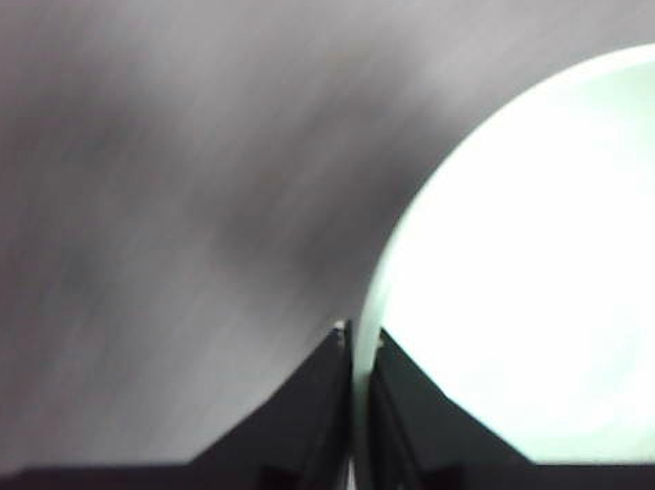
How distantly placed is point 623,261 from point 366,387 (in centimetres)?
10.7

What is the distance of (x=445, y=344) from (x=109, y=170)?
0.197 meters

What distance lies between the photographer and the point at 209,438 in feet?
0.917

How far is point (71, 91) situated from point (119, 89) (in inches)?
0.86

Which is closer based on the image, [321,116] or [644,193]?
[644,193]

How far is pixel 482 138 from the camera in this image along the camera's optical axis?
13.2cm

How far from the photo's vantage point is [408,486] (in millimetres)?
82

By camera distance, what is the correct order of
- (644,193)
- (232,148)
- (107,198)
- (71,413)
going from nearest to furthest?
1. (644,193)
2. (71,413)
3. (107,198)
4. (232,148)

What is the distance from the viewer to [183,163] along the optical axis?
30.9cm

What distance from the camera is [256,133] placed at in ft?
1.060

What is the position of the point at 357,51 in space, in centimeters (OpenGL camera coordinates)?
(1.7, 11.0, -35.1)

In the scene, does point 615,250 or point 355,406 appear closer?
point 355,406

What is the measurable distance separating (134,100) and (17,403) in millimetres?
147

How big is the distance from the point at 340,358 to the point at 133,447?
7.51 inches

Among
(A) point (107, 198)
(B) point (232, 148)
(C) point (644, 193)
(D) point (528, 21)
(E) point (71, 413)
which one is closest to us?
(C) point (644, 193)

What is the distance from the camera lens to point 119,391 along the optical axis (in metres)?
0.276

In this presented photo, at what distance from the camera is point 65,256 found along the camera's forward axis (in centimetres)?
28.6

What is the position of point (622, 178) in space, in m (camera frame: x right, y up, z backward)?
(0.081, 0.018, -0.169)

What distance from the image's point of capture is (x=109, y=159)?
0.989 ft

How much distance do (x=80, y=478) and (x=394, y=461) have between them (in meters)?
0.045

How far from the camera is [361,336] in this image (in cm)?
11.5

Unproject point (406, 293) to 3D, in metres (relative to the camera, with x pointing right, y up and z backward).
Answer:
(0.020, -0.012, -0.159)

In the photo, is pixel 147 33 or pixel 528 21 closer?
pixel 147 33
